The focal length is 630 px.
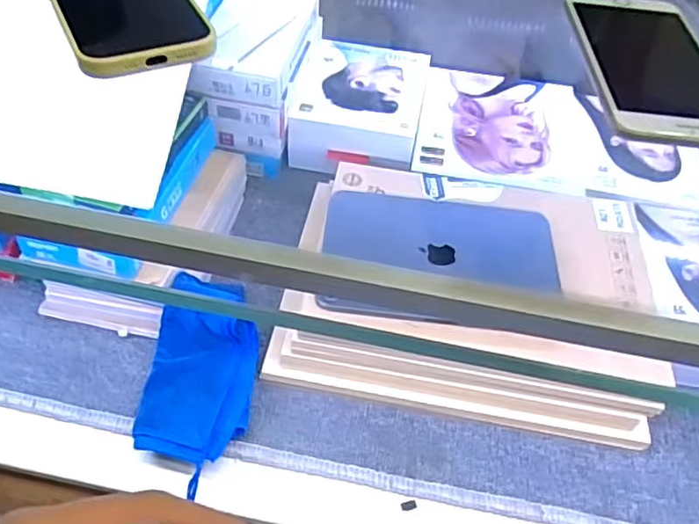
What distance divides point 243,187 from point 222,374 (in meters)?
0.236

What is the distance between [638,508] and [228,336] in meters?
0.338

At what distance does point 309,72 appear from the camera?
711mm

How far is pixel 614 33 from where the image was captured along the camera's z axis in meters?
0.766

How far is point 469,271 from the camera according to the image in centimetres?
51.2

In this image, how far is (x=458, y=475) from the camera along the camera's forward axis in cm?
48.4

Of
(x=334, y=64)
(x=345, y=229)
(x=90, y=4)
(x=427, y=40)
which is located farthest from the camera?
(x=427, y=40)

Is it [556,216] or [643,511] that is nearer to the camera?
[643,511]

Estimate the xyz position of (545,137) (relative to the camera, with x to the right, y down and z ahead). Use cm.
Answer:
(21.3, -13.5, 68.5)

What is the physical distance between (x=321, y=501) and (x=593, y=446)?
0.225 metres

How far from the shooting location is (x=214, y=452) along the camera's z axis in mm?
460

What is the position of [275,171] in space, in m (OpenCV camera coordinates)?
(-0.082, -0.100, 0.696)

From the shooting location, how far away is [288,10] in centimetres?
68.8

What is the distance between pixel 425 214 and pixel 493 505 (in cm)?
24.3

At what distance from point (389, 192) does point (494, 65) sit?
0.327 metres

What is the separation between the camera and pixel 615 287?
1.692ft

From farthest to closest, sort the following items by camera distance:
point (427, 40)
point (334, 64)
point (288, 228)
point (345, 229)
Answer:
point (427, 40) → point (334, 64) → point (288, 228) → point (345, 229)

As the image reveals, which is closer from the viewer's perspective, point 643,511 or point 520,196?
point 643,511

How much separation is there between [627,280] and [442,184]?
0.591ft

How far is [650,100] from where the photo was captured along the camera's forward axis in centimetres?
73.2

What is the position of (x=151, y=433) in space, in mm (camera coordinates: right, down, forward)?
(-147, 127, 462)

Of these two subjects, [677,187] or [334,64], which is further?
[334,64]

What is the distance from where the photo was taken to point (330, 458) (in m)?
0.487
